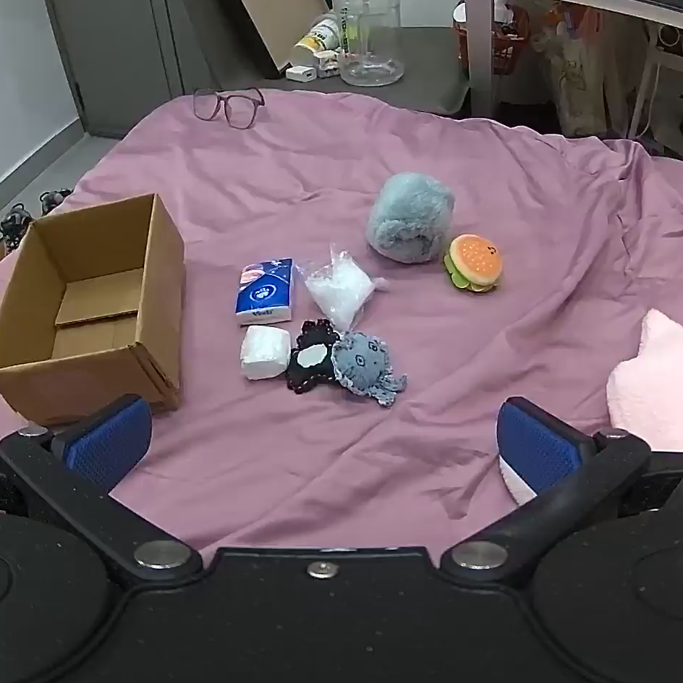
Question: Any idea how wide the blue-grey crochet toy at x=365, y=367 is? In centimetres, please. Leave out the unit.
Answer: 6.8

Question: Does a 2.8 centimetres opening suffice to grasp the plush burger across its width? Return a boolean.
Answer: False

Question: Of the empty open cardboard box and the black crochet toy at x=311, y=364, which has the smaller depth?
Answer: black crochet toy

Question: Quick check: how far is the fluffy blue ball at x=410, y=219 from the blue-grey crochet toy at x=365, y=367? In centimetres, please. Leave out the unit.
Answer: 15.5

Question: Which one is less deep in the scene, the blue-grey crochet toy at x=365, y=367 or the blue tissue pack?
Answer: blue-grey crochet toy

